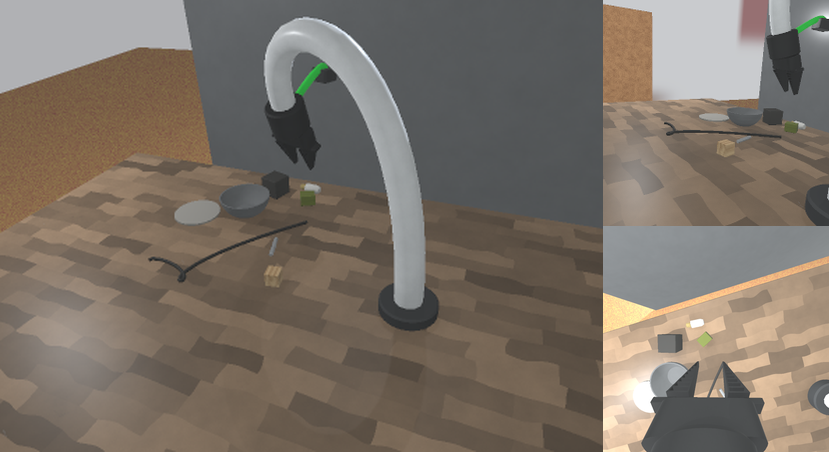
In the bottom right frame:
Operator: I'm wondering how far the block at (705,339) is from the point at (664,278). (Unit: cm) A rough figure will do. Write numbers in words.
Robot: sixty-two centimetres
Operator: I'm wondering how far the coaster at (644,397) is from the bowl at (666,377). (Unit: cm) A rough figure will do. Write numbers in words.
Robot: nine centimetres
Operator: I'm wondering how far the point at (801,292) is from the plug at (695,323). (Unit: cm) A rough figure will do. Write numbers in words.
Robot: twenty-eight centimetres
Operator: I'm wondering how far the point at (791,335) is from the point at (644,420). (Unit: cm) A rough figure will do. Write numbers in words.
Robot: forty-nine centimetres
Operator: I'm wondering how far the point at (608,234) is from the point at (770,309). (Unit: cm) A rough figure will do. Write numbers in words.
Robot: fifty-nine centimetres
